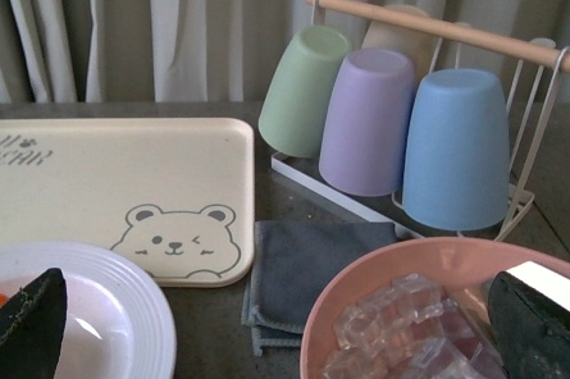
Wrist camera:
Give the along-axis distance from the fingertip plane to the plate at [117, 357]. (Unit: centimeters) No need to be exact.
15 cm
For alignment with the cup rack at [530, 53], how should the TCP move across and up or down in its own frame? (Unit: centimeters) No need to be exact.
21 cm right, 4 cm down
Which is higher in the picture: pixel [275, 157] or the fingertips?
pixel [275, 157]
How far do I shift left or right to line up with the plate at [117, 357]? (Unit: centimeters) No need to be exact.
9 cm left
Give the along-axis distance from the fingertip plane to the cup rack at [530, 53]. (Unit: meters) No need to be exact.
0.29 m
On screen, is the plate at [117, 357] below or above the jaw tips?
below
